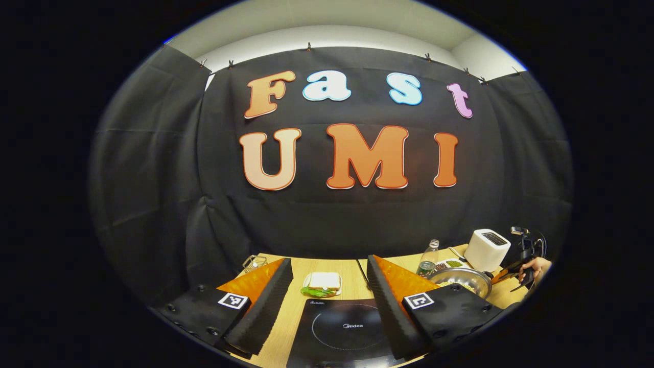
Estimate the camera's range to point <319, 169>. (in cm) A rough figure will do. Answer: Looks like 61 cm.
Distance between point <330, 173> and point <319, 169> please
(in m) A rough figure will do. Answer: ~0.04 m
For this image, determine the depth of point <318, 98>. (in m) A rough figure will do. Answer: 0.60 m, roughly.
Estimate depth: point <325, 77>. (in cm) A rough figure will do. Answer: Estimated at 61 cm.
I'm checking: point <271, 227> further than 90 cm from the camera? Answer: No
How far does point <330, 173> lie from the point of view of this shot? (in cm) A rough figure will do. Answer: 61 cm.
